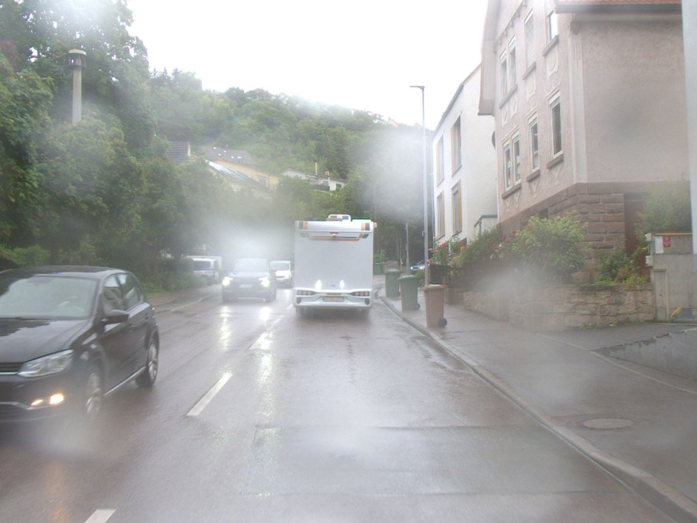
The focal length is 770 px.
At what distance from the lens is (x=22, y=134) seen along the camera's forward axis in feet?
37.5

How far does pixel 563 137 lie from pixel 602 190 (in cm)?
189

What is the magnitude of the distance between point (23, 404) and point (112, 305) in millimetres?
1597

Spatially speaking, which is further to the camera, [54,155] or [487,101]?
[487,101]

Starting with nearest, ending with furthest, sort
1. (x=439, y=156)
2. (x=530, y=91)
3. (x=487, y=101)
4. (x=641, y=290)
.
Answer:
(x=641, y=290) → (x=530, y=91) → (x=487, y=101) → (x=439, y=156)

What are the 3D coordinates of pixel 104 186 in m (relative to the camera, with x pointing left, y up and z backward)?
(6.42, 1.87, -20.19)

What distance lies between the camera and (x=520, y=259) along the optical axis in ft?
63.5

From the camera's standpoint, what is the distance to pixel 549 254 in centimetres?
1568

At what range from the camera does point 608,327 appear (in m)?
14.8

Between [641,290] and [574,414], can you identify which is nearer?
[574,414]

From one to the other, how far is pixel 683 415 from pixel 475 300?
1449cm

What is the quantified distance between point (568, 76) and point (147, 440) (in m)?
15.6

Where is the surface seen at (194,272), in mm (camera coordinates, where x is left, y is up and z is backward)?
(8987, -597, -44910)

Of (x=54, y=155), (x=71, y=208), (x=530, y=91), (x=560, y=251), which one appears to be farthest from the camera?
(x=530, y=91)

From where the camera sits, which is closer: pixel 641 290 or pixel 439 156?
pixel 641 290

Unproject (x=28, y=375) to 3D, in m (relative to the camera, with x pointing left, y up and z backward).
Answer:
(2.89, -0.98, -6.94)

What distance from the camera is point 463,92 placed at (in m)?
35.7

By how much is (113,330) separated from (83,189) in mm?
13904

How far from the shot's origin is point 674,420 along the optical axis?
23.1ft

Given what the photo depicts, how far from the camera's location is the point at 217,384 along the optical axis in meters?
9.79

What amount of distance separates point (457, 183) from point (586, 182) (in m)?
19.9

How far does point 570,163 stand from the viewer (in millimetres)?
19195

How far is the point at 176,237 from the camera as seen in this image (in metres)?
34.9
